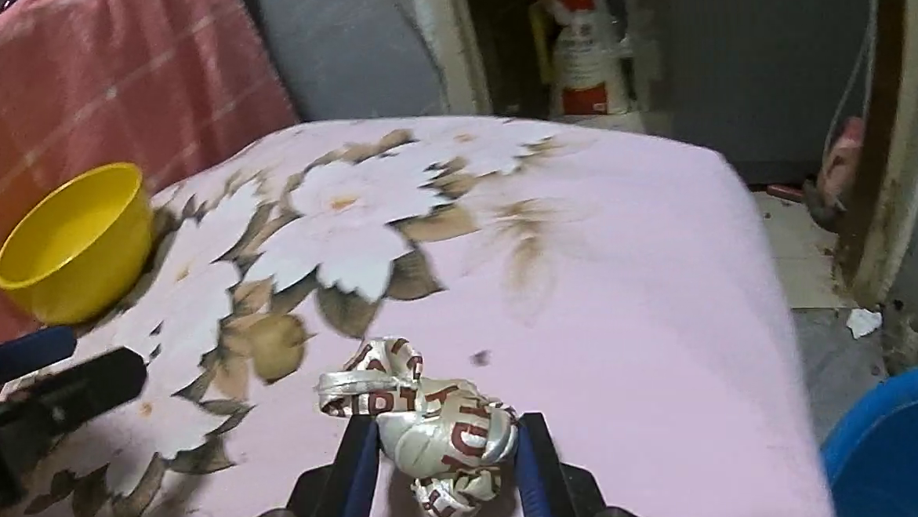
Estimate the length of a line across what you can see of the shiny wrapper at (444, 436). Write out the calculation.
Actual size ~ 5.1 cm
Edge pixels: (357, 352), (498, 489)
Size in pixels = sqrt((498 - 357)**2 + (489 - 352)**2) = 197 px
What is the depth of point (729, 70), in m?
0.759
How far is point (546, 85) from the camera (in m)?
1.388
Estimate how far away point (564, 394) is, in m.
0.137
